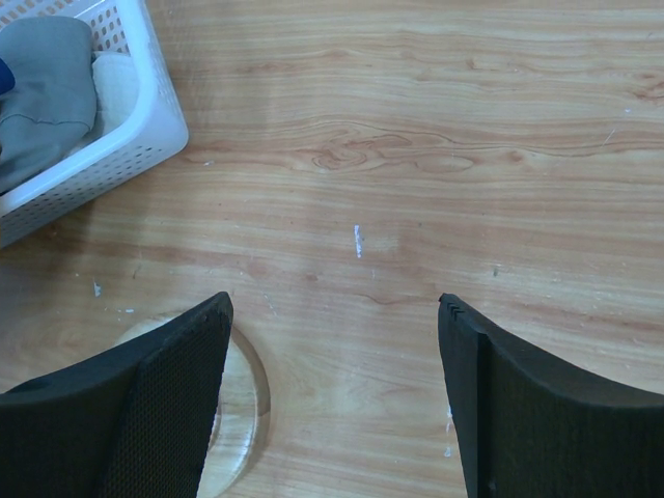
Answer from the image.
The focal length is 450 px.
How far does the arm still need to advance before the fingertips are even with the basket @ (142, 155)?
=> 8.2 inches.
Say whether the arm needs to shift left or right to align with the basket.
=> Left.
